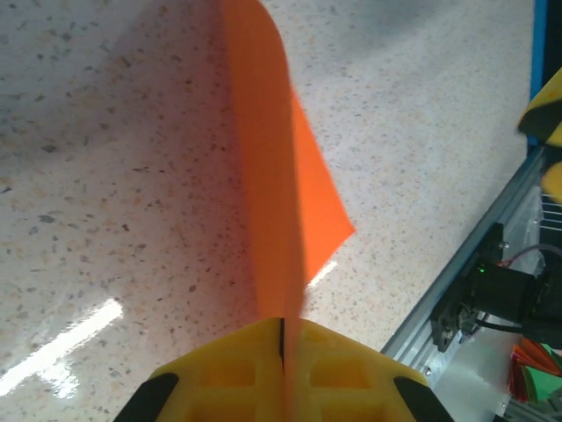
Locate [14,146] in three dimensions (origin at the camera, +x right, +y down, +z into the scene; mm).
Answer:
(-94, -23, 119)

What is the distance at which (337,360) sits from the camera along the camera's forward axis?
2.71 inches

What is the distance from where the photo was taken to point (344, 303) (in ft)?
0.892

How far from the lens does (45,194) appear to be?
0.127 meters

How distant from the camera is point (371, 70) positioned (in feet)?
0.791

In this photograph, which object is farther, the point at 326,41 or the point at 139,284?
the point at 326,41

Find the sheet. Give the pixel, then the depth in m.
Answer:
(272,176), 0.184 m

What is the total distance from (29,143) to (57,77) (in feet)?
0.085

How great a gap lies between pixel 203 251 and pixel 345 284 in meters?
0.133

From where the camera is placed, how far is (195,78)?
15.8 cm

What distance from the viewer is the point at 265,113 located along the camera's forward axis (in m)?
0.182

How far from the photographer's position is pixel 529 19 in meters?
0.430

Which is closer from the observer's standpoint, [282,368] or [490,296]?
[282,368]

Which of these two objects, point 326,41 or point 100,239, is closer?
point 100,239

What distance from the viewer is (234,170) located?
0.181 m

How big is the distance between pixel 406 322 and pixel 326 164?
0.715 ft

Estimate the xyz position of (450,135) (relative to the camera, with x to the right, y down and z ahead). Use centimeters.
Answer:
(17.2, -7.5, 34.3)

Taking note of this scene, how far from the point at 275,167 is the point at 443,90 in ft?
0.729

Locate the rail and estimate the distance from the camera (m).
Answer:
(472, 239), 0.439 m
